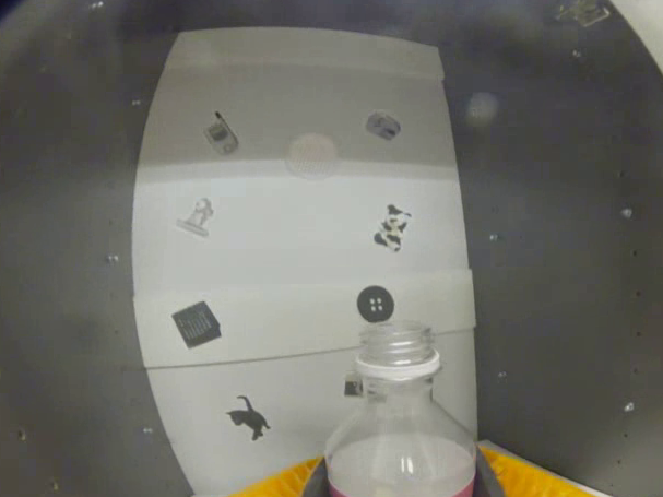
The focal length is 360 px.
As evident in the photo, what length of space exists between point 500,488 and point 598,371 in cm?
19.4

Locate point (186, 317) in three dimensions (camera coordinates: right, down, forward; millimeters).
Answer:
(-139, 68, 302)

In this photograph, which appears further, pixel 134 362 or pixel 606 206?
pixel 134 362

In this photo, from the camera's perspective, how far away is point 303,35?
38.9 centimetres

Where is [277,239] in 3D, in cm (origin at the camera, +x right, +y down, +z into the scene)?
(-5.2, -1.0, 33.7)

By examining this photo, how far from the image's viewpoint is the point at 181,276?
30.9 centimetres

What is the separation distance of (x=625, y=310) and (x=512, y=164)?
7.59 inches

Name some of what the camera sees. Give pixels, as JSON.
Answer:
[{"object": "clear bottle", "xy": [400, 494]}]

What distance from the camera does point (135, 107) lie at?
284mm

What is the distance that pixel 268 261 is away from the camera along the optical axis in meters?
0.330

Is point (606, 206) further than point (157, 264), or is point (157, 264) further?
point (157, 264)

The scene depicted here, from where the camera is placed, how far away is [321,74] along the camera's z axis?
384 mm

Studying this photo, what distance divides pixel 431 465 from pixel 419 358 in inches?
1.75

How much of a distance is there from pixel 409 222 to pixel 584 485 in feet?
1.188

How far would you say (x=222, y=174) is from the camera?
1.100ft

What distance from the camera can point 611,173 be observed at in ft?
0.624

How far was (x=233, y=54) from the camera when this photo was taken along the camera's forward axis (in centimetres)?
36.1

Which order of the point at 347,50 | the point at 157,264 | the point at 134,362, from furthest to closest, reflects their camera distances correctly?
the point at 347,50, the point at 157,264, the point at 134,362
